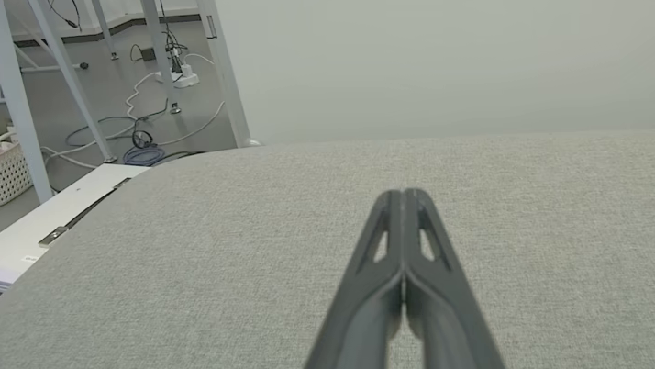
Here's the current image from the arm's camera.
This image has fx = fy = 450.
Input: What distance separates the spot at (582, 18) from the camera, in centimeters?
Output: 59.1 centimeters
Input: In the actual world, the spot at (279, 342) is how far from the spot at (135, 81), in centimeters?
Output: 219.7 centimeters
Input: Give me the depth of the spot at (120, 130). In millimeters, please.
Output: 1697 millimeters
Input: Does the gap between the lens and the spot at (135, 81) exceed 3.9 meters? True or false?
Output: false
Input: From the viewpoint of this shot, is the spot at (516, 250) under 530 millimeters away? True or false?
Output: true
